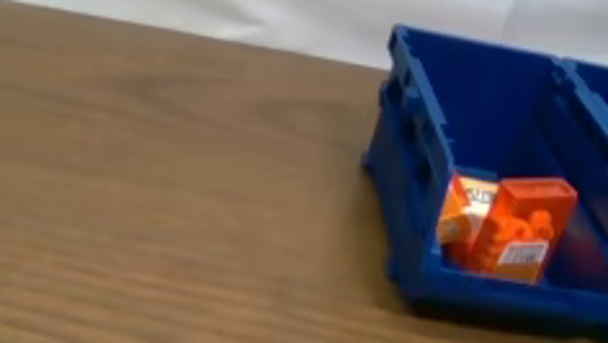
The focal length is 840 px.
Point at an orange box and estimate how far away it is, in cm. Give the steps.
Position in the image: (519, 235)
Edges: (501, 278), (544, 179)
Apparent span = sqrt((544 - 501)**2 + (278 - 179)**2) = 108 px
Real span ~ 5.0 cm
Distance = focal length * real span / apparent span = 840 * 5.0 / 108 = 38.9 cm
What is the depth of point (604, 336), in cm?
40.1
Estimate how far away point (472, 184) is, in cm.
39.2
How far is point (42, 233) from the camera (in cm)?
39.6
